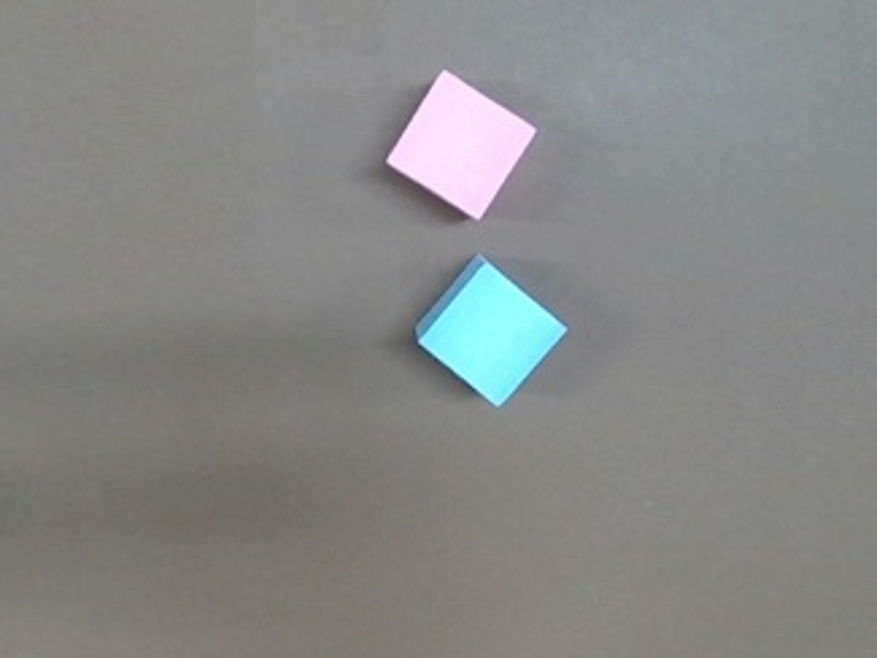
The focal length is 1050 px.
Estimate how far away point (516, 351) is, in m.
0.587
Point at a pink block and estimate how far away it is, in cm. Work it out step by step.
Pixel: (462, 141)
Edges: (416, 116), (506, 175)
Apparent size = √((506 − 416)² + (175 − 116)²) = 108 px
Actual size ≈ 6.0 cm
Distance from the camera = focal length × actual size / apparent size = 1050 × 6.0 / 108 = 58.3 cm
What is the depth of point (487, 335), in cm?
58.7
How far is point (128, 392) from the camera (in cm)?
66.6
